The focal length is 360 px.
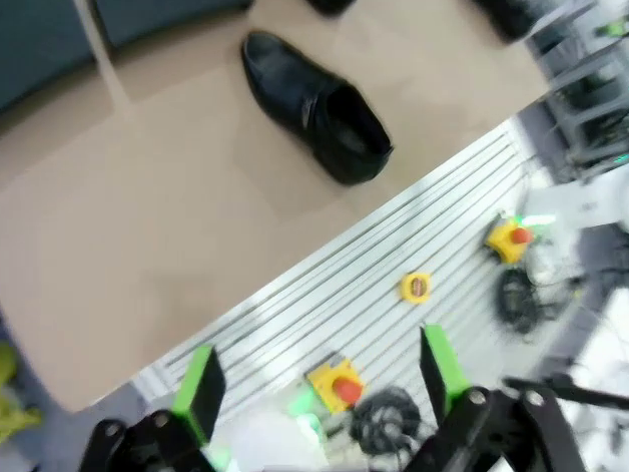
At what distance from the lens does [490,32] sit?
69.8cm

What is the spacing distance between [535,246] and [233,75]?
0.77m

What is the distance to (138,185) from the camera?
41.8 cm

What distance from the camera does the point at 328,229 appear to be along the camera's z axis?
499 mm

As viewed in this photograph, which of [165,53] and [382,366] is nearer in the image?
[165,53]

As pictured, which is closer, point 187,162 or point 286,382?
point 187,162

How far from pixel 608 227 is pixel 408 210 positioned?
271.4 cm

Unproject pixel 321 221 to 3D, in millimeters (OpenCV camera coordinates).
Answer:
(9, -19, 496)

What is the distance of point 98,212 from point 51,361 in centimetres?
20.3

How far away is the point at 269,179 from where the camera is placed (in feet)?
1.57

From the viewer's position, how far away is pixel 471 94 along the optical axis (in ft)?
2.08

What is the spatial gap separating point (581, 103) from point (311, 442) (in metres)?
2.81

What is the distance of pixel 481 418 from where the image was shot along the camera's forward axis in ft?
0.27

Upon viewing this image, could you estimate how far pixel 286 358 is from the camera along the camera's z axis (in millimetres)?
601

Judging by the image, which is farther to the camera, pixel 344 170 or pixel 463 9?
pixel 463 9

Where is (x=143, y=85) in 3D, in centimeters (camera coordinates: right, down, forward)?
(-23.3, -20.6, 43.0)

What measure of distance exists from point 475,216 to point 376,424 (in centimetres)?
49.2

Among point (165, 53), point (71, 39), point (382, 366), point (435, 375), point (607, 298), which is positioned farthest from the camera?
point (607, 298)

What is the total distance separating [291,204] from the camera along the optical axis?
1.591 feet

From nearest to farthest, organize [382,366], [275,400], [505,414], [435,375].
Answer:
1. [505,414]
2. [435,375]
3. [275,400]
4. [382,366]

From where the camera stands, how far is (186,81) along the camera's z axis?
1.481 ft

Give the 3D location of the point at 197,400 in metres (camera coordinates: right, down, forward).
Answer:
(-0.042, 0.059, 0.117)

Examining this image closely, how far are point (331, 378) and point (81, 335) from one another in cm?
38.4
